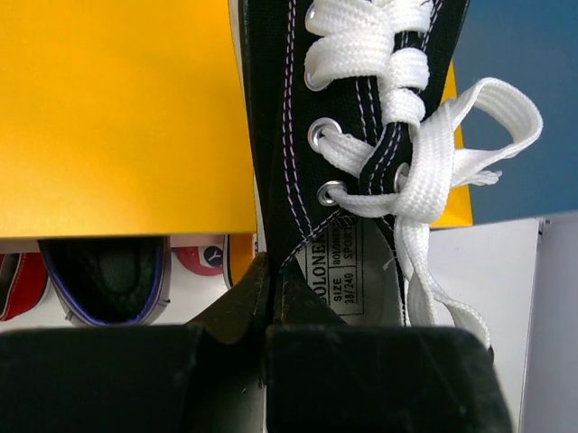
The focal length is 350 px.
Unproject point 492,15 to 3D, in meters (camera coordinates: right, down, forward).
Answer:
(0.158, -0.162, 0.276)

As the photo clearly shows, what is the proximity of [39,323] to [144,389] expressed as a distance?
47.4 centimetres

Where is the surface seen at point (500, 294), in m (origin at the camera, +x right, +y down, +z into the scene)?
(0.407, 0.142, 0.681)

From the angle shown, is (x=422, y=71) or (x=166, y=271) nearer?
(x=422, y=71)

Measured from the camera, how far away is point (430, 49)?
10.4cm

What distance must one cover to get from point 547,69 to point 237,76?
21.1 cm

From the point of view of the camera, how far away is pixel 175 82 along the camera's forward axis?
0.216 meters

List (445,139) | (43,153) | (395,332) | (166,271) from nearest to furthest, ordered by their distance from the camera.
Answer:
(395,332), (445,139), (43,153), (166,271)

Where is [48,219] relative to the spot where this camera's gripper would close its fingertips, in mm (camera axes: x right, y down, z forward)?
(-120, -17, 32)

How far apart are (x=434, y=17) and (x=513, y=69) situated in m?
0.209

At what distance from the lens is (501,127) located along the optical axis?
0.894 feet

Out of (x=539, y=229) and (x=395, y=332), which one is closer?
(x=395, y=332)

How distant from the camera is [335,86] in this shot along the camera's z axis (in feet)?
0.338

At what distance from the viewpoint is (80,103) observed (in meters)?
0.194

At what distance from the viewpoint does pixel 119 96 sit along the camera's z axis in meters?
0.202

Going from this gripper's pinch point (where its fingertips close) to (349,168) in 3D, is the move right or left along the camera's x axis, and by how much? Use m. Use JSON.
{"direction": "right", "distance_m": 0.023}

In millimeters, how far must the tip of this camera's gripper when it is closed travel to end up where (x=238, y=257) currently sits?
165

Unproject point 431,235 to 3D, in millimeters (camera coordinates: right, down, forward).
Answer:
(251, 26, 633)

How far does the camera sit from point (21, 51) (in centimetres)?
18.6

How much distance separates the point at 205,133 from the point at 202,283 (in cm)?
29.8

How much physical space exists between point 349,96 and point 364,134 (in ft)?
0.040

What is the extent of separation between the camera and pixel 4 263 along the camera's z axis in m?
0.329

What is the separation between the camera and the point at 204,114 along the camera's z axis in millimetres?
220

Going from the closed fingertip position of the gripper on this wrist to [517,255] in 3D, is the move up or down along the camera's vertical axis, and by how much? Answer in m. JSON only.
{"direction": "down", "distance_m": 0.054}

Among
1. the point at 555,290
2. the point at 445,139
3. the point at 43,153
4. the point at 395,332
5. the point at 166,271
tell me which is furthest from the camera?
the point at 555,290

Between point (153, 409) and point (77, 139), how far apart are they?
202 mm
